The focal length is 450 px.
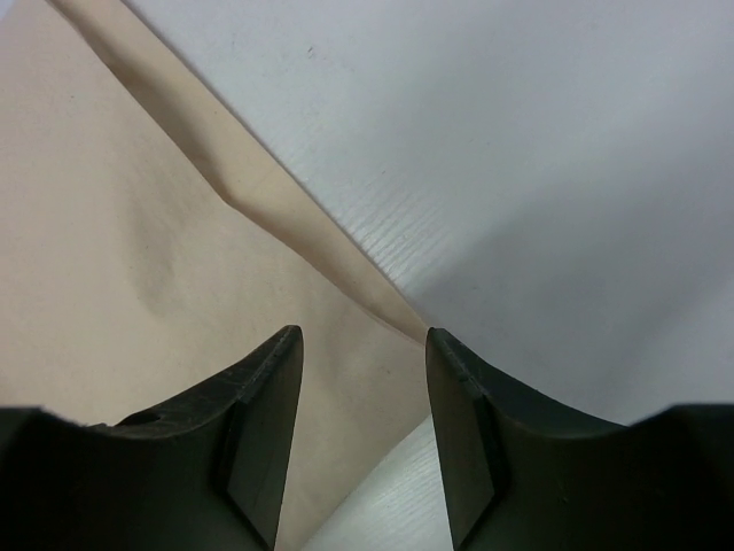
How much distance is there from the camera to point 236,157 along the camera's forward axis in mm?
220

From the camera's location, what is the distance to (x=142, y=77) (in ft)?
0.757

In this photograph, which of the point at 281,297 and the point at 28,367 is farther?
the point at 28,367

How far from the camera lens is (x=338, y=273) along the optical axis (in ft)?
0.692

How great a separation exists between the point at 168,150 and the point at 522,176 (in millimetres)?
172

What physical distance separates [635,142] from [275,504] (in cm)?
18.7

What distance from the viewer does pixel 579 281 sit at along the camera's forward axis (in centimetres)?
18.9

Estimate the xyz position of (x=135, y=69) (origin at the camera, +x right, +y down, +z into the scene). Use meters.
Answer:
(-0.118, -0.106, 0.231)

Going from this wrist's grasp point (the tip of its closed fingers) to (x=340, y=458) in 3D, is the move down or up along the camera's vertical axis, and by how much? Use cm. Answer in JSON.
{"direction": "down", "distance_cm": 6.8}

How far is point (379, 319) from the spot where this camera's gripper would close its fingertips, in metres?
0.059

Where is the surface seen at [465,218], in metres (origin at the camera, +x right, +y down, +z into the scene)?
(0.044, -0.024, 0.198)

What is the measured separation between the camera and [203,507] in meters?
0.064

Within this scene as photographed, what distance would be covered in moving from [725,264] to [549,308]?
0.225 ft

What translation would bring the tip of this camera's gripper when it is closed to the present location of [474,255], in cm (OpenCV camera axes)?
(5.1, -2.7, 4.9)

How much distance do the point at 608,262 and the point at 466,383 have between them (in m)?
0.126

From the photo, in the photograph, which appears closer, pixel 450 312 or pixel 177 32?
pixel 450 312

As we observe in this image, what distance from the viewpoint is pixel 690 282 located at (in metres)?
0.180

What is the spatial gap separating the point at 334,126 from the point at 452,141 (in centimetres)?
5.5

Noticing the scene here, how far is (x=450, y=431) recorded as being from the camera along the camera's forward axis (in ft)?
0.343

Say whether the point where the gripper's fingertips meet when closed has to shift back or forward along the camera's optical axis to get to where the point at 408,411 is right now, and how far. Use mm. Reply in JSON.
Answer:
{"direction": "forward", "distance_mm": 57}

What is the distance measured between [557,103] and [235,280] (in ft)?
0.546

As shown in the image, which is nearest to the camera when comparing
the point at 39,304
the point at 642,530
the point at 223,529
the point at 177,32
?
the point at 642,530

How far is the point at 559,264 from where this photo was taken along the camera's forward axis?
19.1 centimetres

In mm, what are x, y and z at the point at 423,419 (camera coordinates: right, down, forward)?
(27, 66, 206)

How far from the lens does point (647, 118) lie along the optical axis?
18.2cm

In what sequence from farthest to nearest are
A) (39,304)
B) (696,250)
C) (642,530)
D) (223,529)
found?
(39,304) > (696,250) > (223,529) > (642,530)
